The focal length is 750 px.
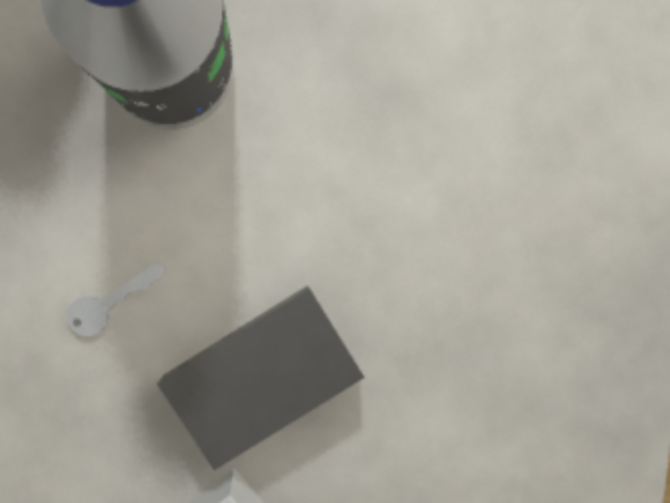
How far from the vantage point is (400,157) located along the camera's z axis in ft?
1.19

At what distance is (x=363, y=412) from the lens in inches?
14.30

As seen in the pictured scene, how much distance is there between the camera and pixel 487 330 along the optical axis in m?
0.37

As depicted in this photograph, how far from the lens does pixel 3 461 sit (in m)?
0.35

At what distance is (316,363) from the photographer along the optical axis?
1.103 ft

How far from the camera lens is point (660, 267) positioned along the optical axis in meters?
0.38

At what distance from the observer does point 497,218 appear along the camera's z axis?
0.37 meters

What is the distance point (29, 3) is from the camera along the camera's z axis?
0.35m
